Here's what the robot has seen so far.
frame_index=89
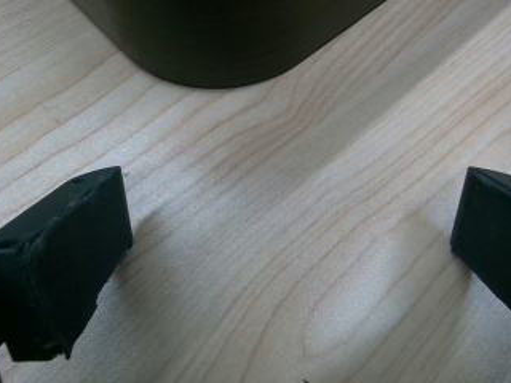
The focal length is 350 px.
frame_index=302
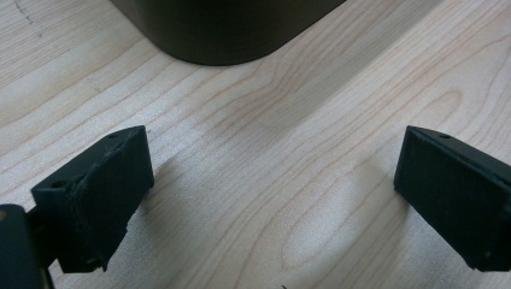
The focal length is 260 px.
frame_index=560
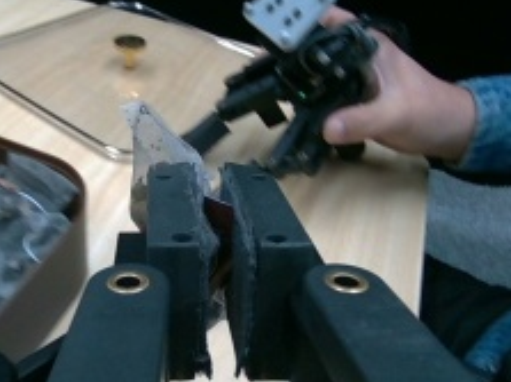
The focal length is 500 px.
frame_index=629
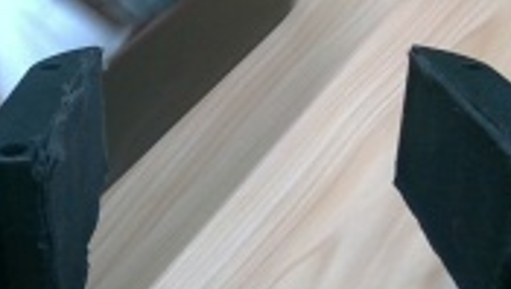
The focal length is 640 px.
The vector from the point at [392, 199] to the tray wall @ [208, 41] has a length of 0.085 m.
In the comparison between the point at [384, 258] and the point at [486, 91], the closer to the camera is the point at [486, 91].
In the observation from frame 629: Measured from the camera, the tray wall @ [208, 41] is 0.212 m away.
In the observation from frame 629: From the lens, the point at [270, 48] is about 0.261 m away.
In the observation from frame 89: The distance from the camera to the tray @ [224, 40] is 0.098 m.
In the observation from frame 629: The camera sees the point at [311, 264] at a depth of 0.208 m.
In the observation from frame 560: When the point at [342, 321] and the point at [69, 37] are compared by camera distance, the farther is the point at [69, 37].
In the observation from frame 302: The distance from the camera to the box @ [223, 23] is 0.095 m.
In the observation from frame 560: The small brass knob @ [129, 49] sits 0.479 m from the camera.
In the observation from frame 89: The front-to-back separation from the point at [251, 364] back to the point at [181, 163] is 0.022 m.
